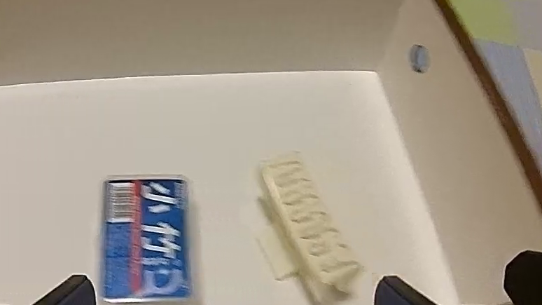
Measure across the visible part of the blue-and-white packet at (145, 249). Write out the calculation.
Physical size ≈ 5.1 cm
Edges: (100, 250), (190, 249)
Apparent size = √((190 − 100)² + (250 − 249)²) = 90 px
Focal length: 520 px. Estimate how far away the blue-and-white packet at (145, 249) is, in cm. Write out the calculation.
Distance from the camera = focal length × physical size ÷ apparent size = 520 × 5.1 ÷ 90 = 29.5 cm
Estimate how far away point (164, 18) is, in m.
0.35
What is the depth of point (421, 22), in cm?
35.0
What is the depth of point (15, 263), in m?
0.30
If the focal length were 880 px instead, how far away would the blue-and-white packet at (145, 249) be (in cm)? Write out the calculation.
Distance from the camera = focal length × physical size ÷ apparent size = 880 × 5.1 ÷ 90 = 49.9 cm
